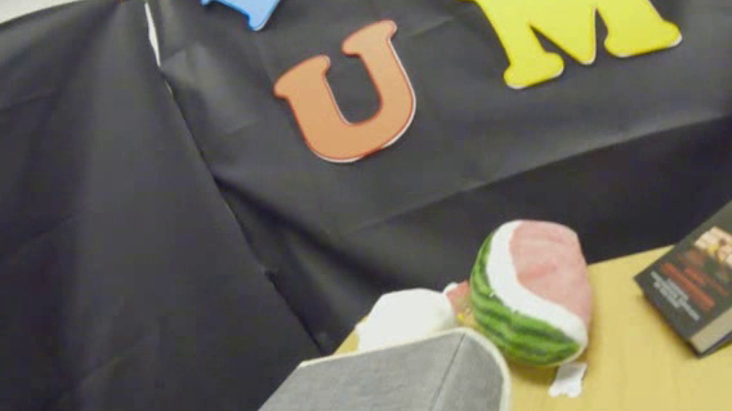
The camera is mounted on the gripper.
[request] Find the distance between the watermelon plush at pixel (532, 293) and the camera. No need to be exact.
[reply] 41 cm.
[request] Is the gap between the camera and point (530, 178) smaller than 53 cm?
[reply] No.
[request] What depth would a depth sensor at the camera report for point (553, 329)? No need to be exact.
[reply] 38 cm.
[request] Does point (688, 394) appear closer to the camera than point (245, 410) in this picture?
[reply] Yes.
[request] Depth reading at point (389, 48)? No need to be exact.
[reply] 81 cm.
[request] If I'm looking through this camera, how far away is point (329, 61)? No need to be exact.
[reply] 88 cm.
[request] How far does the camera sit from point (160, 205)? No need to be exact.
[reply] 100 cm.
